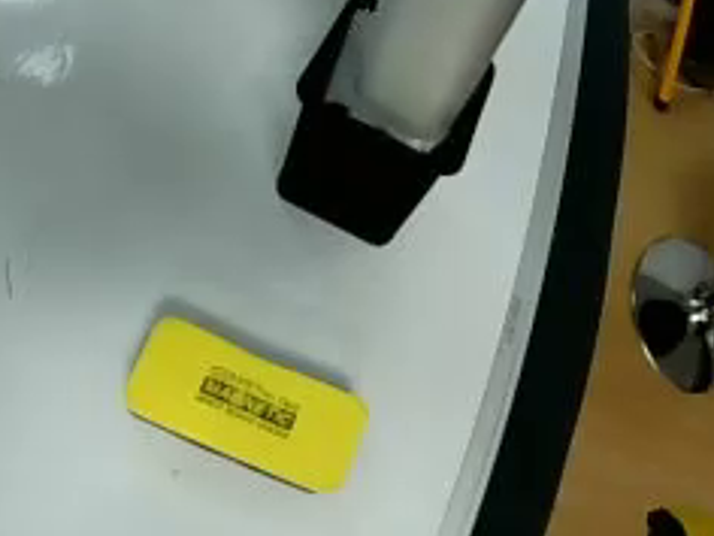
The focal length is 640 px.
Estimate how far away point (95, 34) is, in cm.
37.9
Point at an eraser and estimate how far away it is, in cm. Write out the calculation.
Pixel: (246, 398)
Endpoints: (138, 355), (356, 455)
Apparent size = √((356 - 138)² + (455 - 355)²) = 240 px
Physical size ≈ 11.0 cm
Depth = focal length × physical size / apparent size = 640 × 11.0 / 240 = 29.3 cm
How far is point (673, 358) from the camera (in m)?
1.236
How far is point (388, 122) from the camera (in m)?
0.268
